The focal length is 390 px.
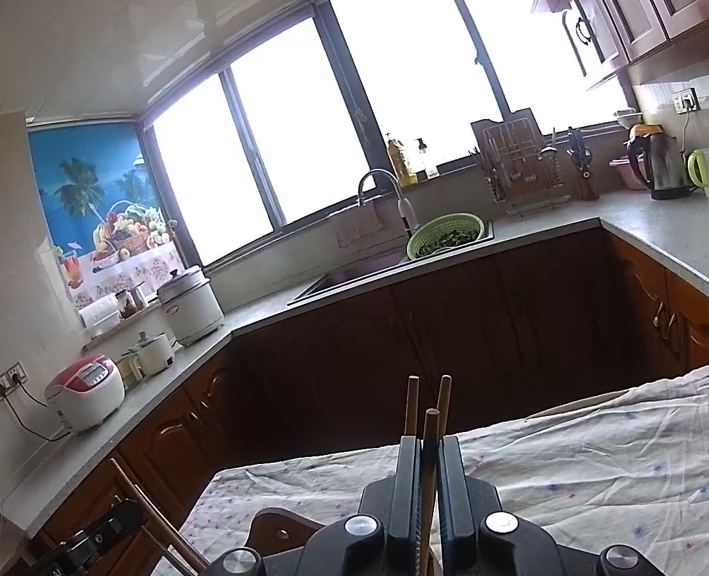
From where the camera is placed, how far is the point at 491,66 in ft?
5.326

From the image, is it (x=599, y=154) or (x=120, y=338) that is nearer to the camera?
(x=599, y=154)

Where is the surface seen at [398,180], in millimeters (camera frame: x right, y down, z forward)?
(186, -487, 1724)

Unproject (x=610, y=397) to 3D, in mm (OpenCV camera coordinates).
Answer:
(291, 120, 370)

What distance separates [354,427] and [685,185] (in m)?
1.541

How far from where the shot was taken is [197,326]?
1.685m

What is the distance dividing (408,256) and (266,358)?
0.691 meters

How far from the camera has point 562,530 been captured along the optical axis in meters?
0.252

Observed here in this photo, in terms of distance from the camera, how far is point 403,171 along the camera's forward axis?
67.90 inches

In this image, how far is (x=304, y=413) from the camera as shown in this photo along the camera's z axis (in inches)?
62.58

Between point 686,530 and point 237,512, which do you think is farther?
point 237,512

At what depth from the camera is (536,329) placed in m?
1.186

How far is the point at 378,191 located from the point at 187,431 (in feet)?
4.277

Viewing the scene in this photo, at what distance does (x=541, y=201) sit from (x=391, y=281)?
0.696 meters

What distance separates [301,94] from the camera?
6.471 ft

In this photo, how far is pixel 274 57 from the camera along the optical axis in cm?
194.8

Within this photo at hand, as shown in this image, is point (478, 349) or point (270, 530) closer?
point (270, 530)
